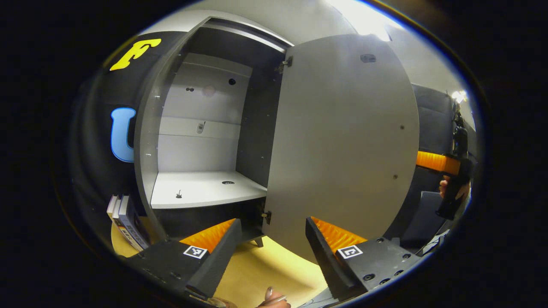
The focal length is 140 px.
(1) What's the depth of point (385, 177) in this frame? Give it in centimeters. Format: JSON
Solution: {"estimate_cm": 17.4}
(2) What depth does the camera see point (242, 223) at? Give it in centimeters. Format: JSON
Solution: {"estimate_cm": 47.5}
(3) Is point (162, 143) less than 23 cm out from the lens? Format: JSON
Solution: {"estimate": false}
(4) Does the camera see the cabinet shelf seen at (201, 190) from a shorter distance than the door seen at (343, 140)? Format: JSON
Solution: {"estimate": false}
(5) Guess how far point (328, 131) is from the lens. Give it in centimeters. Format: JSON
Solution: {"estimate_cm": 26.6}
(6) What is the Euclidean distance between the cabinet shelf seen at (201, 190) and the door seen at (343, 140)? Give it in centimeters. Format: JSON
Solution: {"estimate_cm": 37.9}
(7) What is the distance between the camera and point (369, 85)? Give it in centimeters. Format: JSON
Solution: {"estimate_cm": 18.5}
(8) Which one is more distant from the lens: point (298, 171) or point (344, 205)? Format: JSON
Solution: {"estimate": "point (298, 171)"}
